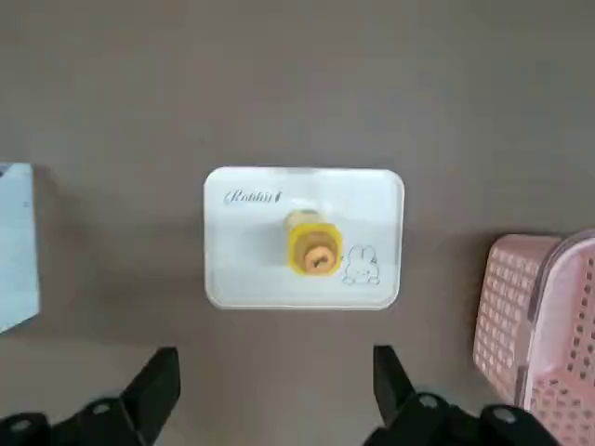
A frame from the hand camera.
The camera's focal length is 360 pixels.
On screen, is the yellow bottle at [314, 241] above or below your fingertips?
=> Above.
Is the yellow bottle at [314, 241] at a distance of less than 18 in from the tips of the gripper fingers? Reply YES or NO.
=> YES.
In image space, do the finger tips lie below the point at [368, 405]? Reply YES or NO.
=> NO.
